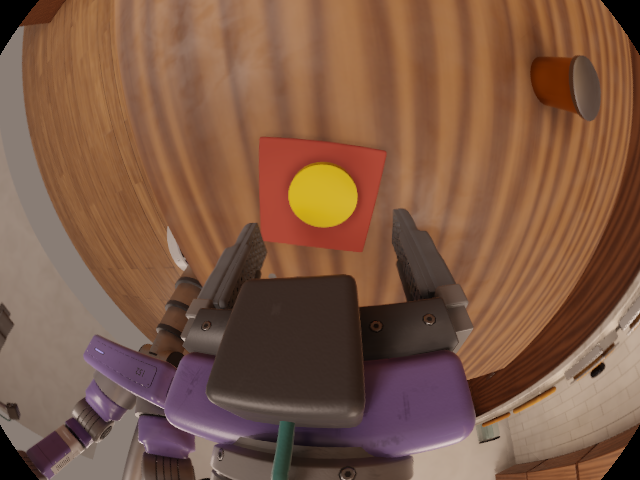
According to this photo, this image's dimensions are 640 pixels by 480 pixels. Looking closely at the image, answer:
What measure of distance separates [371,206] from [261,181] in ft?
0.342

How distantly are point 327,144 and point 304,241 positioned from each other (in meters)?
0.102

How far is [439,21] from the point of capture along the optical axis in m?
0.099

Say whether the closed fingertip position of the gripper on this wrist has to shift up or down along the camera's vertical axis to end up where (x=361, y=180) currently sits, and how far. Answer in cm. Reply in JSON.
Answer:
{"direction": "up", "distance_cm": 4.6}

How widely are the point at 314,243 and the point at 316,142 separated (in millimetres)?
103

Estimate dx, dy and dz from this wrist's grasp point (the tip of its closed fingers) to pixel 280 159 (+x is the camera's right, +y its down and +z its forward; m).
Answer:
(-0.038, -0.063, 0.023)

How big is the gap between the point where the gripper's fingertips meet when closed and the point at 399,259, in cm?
5.5

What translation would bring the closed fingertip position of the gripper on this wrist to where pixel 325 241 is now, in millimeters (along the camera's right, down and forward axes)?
(2, 7, 71)

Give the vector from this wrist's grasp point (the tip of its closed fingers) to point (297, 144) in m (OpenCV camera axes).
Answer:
(-0.023, -0.073, 0.015)

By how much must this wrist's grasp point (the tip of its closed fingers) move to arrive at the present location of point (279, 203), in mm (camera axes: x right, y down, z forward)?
(-42, -29, 48)

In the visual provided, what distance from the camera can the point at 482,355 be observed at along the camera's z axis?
16.57 inches

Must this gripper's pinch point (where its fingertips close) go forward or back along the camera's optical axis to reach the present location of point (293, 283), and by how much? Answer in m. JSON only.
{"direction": "back", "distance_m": 0.103}

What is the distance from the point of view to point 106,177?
1010 millimetres

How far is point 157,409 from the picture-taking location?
0.891 ft

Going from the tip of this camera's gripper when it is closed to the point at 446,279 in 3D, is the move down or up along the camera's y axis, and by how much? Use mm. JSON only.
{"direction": "down", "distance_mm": 23}

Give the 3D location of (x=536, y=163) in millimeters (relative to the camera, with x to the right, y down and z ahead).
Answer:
(245, -86, 155)

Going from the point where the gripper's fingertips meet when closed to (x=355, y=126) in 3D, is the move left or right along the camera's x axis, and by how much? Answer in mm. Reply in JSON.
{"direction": "right", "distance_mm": 25}

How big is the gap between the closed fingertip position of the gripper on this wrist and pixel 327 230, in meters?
0.063

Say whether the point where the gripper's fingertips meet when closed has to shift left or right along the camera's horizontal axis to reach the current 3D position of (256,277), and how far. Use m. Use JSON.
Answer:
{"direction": "left", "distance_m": 0.046}

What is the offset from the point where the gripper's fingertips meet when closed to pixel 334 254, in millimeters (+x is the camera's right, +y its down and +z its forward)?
(12, 22, 86)
